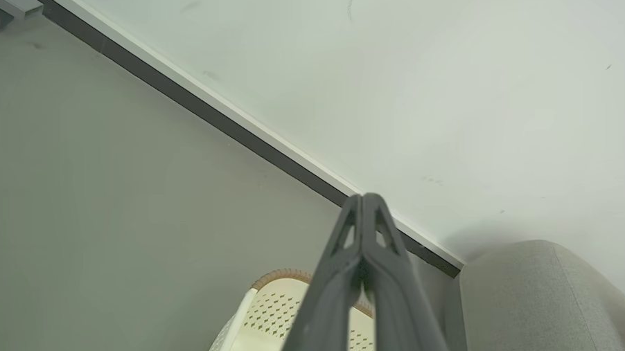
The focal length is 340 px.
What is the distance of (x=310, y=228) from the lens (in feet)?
2.403

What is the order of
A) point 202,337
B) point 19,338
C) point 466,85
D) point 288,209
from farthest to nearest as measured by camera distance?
point 288,209 > point 466,85 > point 202,337 > point 19,338

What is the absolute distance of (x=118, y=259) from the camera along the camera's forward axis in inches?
19.36

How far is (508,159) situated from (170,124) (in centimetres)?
69.0

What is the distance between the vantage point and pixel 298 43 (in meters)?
0.615

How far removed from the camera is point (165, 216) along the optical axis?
22.35 inches

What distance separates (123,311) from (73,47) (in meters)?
0.490

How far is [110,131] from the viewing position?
60.1cm

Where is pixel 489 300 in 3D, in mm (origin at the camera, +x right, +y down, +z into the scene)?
(368, 261, 641)

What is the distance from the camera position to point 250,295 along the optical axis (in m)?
0.395

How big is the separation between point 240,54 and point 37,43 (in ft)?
1.100

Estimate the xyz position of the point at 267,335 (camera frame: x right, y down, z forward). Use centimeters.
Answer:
(-6.8, 24.7, 51.4)

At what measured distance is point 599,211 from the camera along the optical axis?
70.7 centimetres

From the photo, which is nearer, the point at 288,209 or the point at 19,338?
the point at 19,338

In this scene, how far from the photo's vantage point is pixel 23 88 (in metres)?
0.560

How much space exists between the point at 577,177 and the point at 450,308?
412mm

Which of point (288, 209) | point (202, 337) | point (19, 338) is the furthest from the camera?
point (288, 209)

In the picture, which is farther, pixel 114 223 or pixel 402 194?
pixel 402 194

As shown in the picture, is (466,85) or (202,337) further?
(466,85)

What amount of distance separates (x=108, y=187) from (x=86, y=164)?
0.047 metres

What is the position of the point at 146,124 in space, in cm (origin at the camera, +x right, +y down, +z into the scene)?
(-29.6, -9.0, 64.9)

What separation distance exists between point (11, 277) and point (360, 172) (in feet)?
1.929

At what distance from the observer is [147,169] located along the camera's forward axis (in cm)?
59.8
